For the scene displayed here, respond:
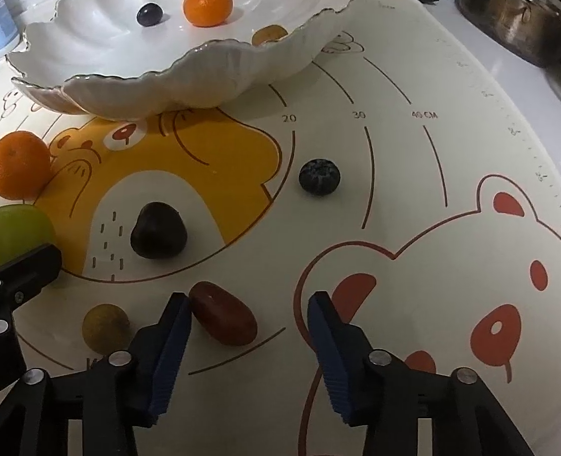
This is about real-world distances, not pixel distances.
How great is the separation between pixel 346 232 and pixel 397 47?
0.719ft

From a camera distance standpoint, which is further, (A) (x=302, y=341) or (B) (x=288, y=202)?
(B) (x=288, y=202)

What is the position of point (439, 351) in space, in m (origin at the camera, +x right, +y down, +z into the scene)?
(0.078, 0.060, 0.126)

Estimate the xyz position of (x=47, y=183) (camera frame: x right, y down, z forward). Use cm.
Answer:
(-15.6, -2.9, 16.1)

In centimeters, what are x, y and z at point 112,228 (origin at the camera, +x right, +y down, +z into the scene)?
(-9.1, 0.1, 14.9)

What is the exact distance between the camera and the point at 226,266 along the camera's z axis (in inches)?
5.60

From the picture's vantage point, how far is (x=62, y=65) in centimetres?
18.7

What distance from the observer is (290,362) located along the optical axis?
0.123m

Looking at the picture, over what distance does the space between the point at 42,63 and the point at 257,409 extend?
0.283 metres

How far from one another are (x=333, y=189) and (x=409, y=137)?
8.0 centimetres

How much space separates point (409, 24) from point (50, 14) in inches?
20.82

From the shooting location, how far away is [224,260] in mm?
144

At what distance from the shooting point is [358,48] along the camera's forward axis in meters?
0.240

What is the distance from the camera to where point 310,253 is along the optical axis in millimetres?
147

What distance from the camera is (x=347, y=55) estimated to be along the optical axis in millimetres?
232

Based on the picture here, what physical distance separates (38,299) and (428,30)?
1.469ft

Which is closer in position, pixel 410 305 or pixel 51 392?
pixel 51 392

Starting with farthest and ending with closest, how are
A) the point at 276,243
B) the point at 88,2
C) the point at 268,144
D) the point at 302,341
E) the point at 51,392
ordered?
1. the point at 88,2
2. the point at 268,144
3. the point at 276,243
4. the point at 302,341
5. the point at 51,392

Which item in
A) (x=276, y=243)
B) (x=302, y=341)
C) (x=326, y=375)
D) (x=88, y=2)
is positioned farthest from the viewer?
(x=88, y=2)

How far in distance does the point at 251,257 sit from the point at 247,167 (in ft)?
0.178

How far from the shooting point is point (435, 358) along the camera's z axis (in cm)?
12.5

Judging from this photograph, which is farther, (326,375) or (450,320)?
(450,320)

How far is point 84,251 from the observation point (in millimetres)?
141
